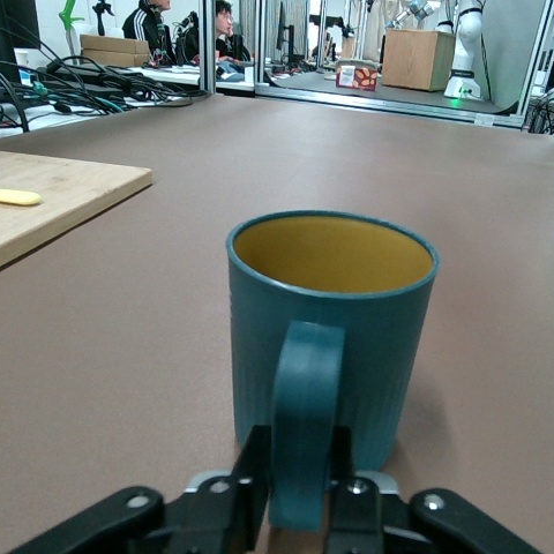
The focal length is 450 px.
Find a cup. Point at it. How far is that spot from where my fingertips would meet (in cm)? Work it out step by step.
Where the fingertips would meet: pixel (299, 451), depth ≈ 16.4 cm
Cup: pixel (313, 343), depth ≈ 13.2 cm
Forward = object depth - fingertip depth = 13.2 - 16.4 = -3.2 cm
Right of the fingertips ≈ 0.6 cm
Down from the fingertips ≈ -4.4 cm
Distance = √(forward² + right² + down²) = √((-3.2)² + 0.6² + (-4.4)²) = 5.5 cm
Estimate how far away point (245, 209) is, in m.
0.483
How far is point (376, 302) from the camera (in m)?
0.142
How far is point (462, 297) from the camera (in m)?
0.346
